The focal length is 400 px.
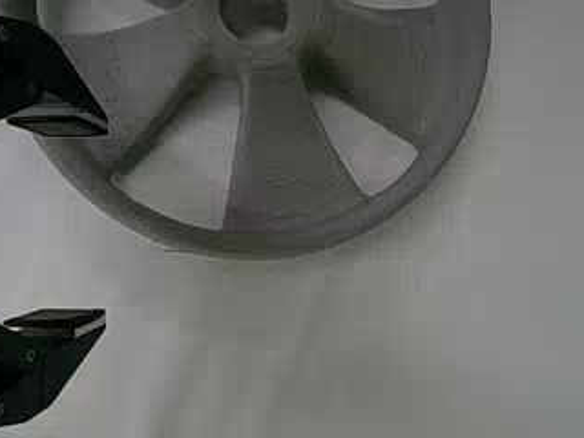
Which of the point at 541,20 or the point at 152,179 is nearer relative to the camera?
the point at 152,179

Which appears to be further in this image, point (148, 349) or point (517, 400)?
point (517, 400)

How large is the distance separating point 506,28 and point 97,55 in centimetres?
28.9

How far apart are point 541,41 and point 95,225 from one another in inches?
13.74

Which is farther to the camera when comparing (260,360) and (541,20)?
(541,20)

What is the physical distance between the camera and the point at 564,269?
0.961ft

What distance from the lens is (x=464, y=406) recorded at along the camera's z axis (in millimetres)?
279

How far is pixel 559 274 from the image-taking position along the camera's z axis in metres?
0.292

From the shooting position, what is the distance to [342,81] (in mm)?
270

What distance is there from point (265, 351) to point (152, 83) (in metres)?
0.190

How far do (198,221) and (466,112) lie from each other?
0.183 meters

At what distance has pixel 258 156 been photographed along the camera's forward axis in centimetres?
24.8

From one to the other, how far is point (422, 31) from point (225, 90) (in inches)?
5.41

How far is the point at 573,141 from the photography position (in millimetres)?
299

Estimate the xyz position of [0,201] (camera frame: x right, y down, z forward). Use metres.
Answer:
(-0.194, -0.012, 0.252)

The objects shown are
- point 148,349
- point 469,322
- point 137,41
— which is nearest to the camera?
point 137,41

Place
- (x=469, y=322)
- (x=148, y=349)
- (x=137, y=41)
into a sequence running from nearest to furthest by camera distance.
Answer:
(x=137, y=41) → (x=148, y=349) → (x=469, y=322)

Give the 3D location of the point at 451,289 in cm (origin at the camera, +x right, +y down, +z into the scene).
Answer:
(11.3, 5.0, 28.3)

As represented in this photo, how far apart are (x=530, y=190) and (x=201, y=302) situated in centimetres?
24.9

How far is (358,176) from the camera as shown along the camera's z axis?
27.8cm

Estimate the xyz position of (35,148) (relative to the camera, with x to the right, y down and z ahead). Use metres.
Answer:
(-0.172, -0.047, 0.255)

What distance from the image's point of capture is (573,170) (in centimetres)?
29.8

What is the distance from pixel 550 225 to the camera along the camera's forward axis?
29.4 cm
